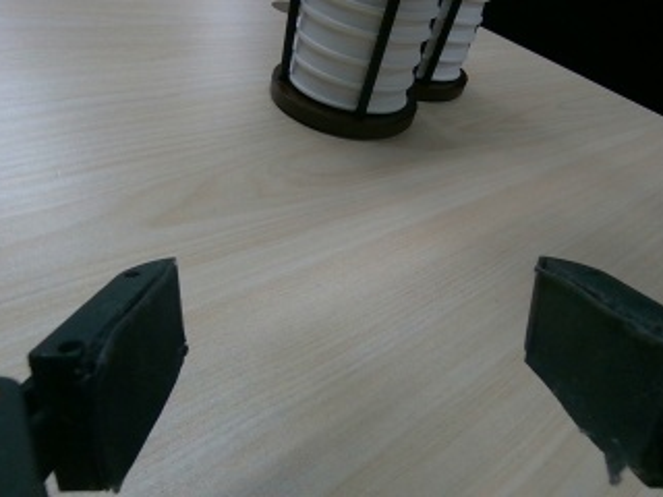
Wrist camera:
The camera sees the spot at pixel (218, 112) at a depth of 11.2 inches.
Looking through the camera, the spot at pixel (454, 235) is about 9.6 inches away.
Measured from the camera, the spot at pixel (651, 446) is 2.7 inches away.
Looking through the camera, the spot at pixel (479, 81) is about 17.1 inches away.
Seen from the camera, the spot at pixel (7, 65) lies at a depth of 10.8 inches.
